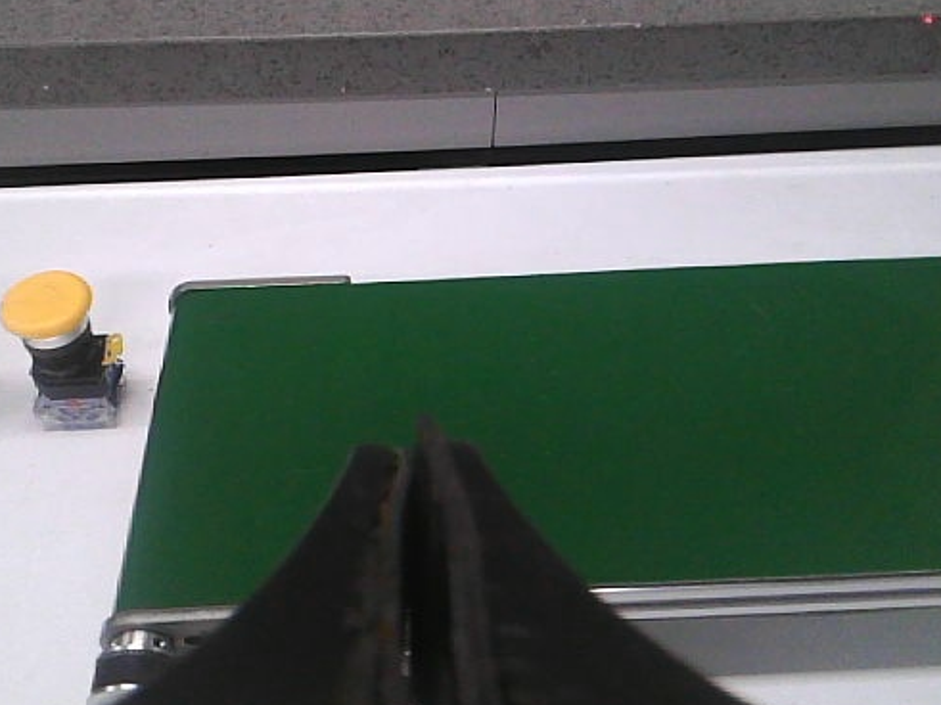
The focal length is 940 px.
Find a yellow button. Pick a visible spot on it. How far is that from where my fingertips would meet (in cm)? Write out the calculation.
Where the fingertips would meet: at (406, 561), depth ~ 11.6 cm
Yellow button: at (48, 303), depth ~ 40.3 cm
Ahead = object depth - fingertip depth = 40.3 - 11.6 = 28.7 cm
Right of the fingertips ~ -15.3 cm
Down from the fingertips ~ -2.8 cm
Distance = sqrt(ahead**2 + right**2 + down**2) = sqrt(28.7**2 + (-15.3)**2 + (-2.8)**2) = 32.6 cm
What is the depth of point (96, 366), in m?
0.429
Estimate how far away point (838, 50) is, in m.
0.537
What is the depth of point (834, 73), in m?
0.548
